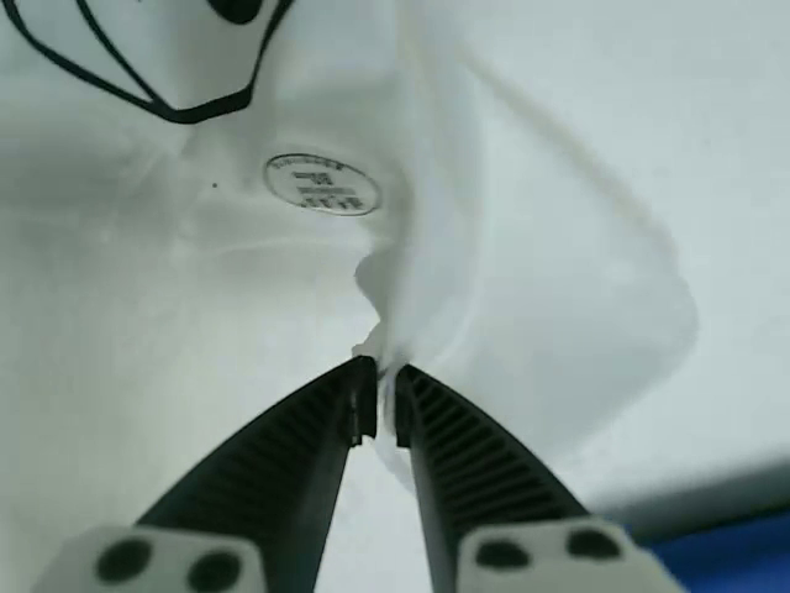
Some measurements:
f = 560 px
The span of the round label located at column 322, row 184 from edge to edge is 1.7 centimetres.
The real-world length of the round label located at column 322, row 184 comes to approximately 3.6 centimetres.
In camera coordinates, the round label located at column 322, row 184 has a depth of 17.4 centimetres.
